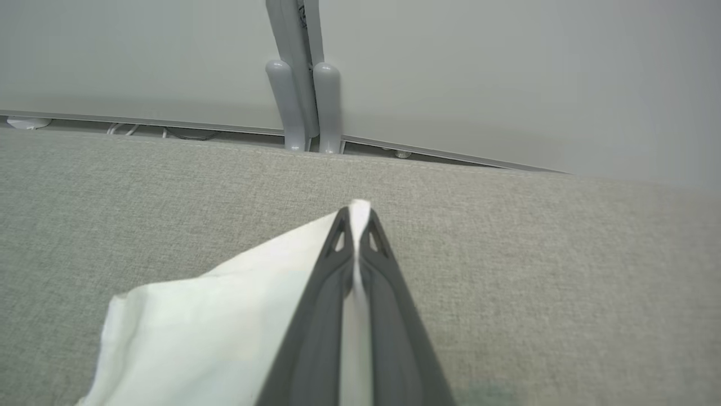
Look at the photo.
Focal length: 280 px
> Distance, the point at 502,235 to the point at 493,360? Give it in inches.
I get 2.7 inches.
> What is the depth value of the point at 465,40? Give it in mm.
That's 336 millimetres.
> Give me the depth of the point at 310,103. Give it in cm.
Roughly 47.0 centimetres.
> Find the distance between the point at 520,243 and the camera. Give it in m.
The camera is 0.161 metres from the point at 520,243.
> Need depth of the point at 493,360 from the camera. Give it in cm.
Somewhere near 12.8 centimetres.
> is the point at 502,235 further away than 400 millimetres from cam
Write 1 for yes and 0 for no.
0
